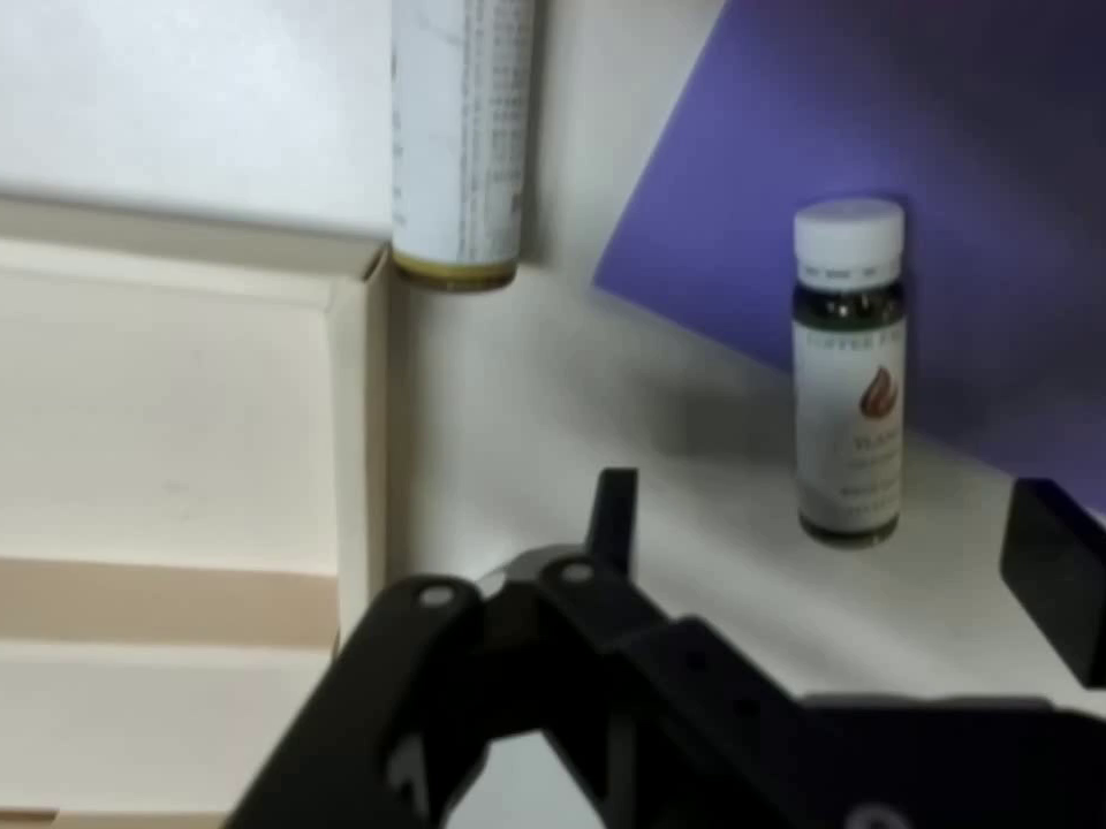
Estimate the physical length of the small bottle from the picture.
Options: 4.7 centimetres | 7.9 centimetres | 2.9 centimetres | 1.7 centimetres
7.9 centimetres
What's the grasp width for the small bottle?
Options: 2.5 centimetres | 10.5 centimetres | 5.2 centimetres | 1.3 centimetres
2.5 centimetres
Please give distance of the white table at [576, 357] from the small bottle at [848, 427].
Options: 1.1 centimetres | 2.0 centimetres | 6.4 centimetres | 3.6 centimetres
6.4 centimetres
Distance, the purple mat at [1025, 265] to the wooden tray at [360, 438]?
Options: 8.3 centimetres | 15.3 centimetres
15.3 centimetres
